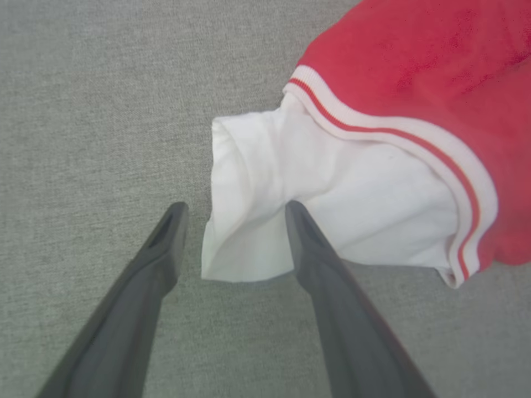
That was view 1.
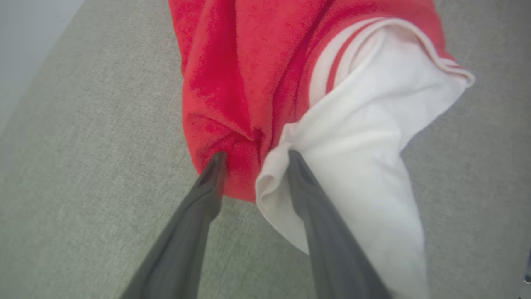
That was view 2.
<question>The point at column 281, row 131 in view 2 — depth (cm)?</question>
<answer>12.2 cm</answer>
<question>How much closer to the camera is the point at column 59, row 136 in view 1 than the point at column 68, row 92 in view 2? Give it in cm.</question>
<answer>5.6 cm</answer>
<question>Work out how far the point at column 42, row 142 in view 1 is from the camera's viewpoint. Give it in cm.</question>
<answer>13.3 cm</answer>
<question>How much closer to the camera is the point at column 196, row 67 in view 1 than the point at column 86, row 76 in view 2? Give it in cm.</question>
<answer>3.9 cm</answer>
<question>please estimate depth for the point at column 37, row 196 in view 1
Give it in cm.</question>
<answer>12.8 cm</answer>
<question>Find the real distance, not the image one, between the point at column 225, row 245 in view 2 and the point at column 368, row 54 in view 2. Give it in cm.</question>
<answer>13.9 cm</answer>
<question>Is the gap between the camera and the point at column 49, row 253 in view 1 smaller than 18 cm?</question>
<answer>Yes</answer>
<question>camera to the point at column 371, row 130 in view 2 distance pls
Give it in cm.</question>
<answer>11.0 cm</answer>
